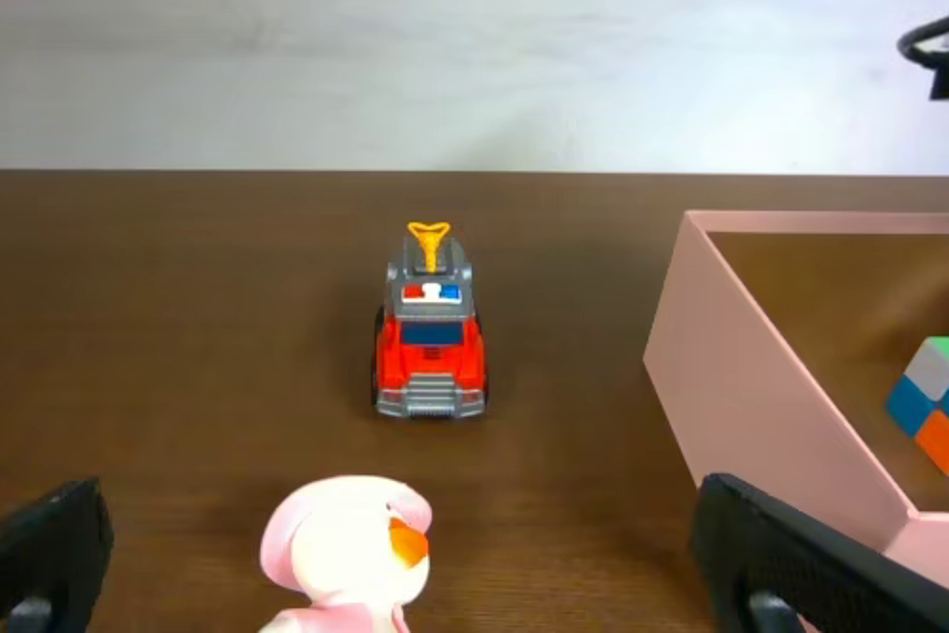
[request] my fingertips and the pink-and-white duck toy, less than 0.06 meters apart?
[reply] no
[request] my fingertips and the red toy truck, less than 0.1 meters apart?
[reply] no
